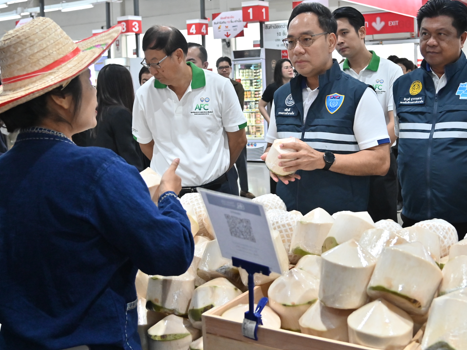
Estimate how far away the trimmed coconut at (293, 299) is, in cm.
124.0
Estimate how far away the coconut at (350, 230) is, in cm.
149.0
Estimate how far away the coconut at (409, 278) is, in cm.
103.4
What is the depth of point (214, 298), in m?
1.273
